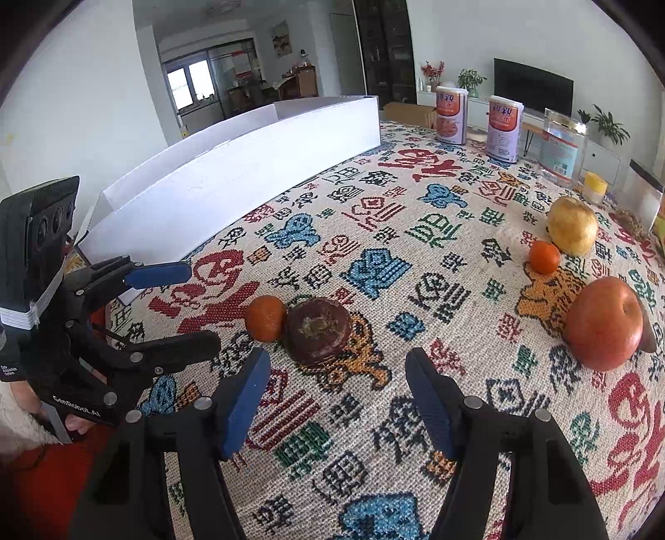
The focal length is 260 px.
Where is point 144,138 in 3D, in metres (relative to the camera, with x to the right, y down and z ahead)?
(-1.461, -1.123, 1.290)

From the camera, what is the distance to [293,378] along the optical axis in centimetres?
15.4

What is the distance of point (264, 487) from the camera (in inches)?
4.15

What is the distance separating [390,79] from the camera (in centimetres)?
238.9

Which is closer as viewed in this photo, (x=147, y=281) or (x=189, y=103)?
(x=147, y=281)

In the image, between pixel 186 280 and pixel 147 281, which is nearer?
pixel 147 281

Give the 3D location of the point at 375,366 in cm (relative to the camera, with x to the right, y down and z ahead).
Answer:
(2.5, 5.0, 15.2)

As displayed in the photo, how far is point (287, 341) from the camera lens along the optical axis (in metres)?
0.155

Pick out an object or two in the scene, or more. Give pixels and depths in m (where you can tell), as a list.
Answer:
- white box [233,174]: 0.265 m
- dark brown round fruit [319,330]: 0.150 m
- yellow pear [572,224]
- red apple [603,324]

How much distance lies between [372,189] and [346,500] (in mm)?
313

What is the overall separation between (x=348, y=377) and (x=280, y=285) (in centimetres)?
10.1

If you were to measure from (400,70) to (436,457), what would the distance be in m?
3.490

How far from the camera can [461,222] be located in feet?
0.785

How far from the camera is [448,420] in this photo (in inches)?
2.64

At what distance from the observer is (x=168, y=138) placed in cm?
234.4

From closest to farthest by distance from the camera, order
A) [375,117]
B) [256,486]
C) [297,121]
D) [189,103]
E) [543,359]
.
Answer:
[256,486]
[543,359]
[297,121]
[375,117]
[189,103]

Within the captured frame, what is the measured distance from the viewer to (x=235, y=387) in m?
0.084

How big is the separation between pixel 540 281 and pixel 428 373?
0.169 meters
